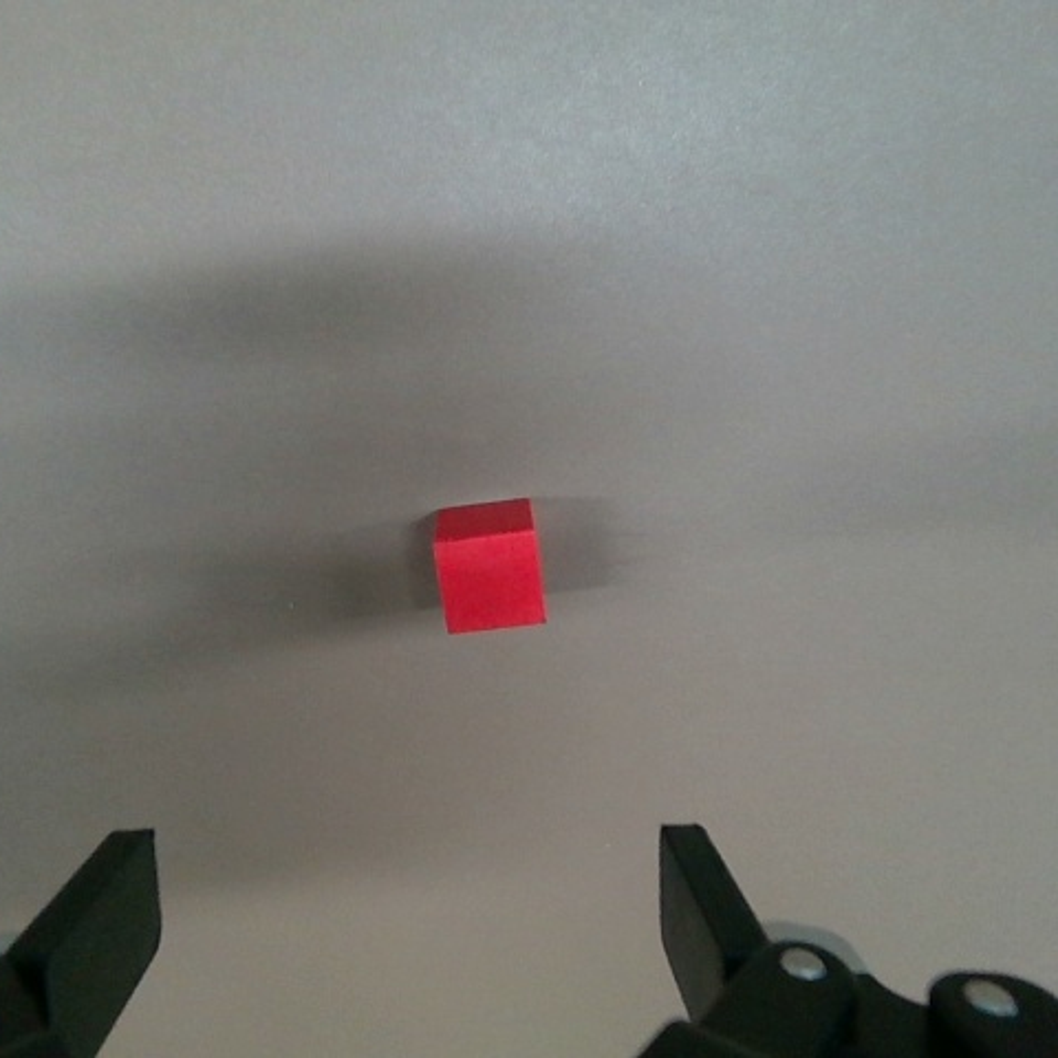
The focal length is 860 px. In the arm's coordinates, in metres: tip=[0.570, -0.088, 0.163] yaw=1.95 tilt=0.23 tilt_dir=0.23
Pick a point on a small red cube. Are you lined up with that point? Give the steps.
Small red cube: pixel (488, 541)
Where the gripper would land: (443, 573)
Error right in the picture ≈ 0.015 m
Error up in the picture ≈ 0.011 m
Picture right, in the arm's axes = (cos(yaw), sin(yaw)) = (cos(1.95), sin(1.95)) = (-0.370, 0.929)
Picture up, in the arm's axes = (-sin(yaw), cos(yaw)) = (-0.929, -0.370)
Move = error right * picture right + error up * picture up = 0.015 * (-0.370, 0.929) + 0.011 * (-0.929, -0.370) = (-0.016, 0.010) m
New position = tip + move = (0.570, -0.088) + (-0.016, 0.010) = (0.554, -0.078) m
Distance to move = sqrt((-0.016)^2 + 0.010^2) = 0.019 m
Lined up (within 0.02 m)? 0.019 < 0.02, so yes
